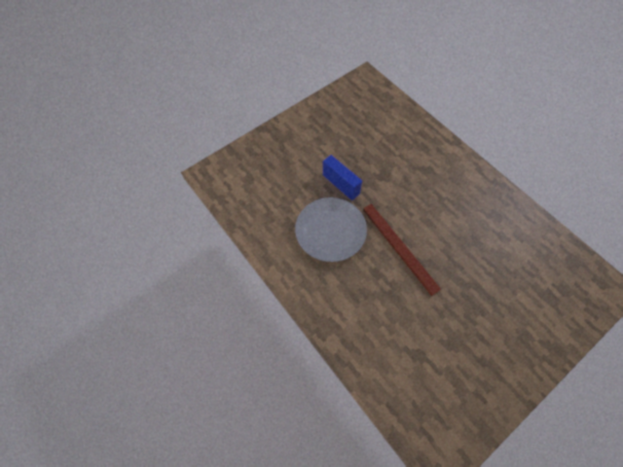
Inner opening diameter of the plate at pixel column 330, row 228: 13.9cm
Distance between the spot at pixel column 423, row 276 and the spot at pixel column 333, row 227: 20.0cm
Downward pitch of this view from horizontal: 64 deg
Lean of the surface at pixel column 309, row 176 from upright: 90 deg
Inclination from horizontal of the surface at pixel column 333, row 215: 1 deg
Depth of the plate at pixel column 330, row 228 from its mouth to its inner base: 1.3cm
